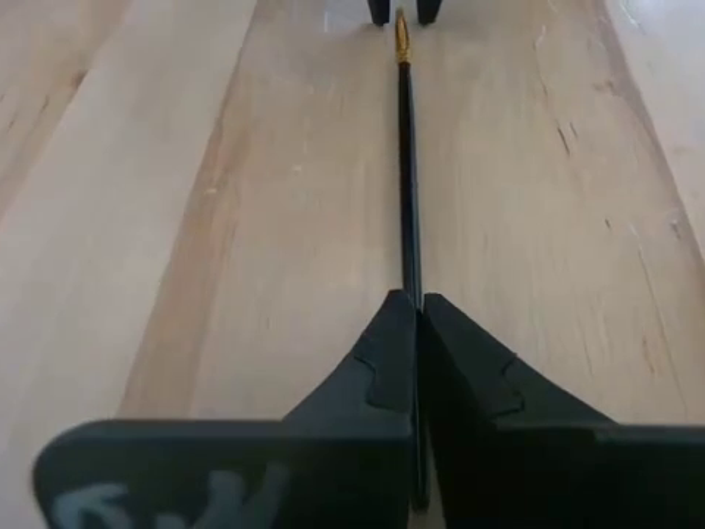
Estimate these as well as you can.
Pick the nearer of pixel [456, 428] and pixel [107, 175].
For pixel [456, 428] versus pixel [107, 175], closer to the camera is pixel [456, 428].
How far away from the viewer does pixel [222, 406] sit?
From the viewpoint of this photo, pixel [222, 406] is 0.10 m away.
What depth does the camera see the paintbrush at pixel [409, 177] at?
The depth at the paintbrush at pixel [409, 177] is 0.13 m.
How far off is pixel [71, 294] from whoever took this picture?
The distance from the camera to pixel [71, 294] is 0.11 m.
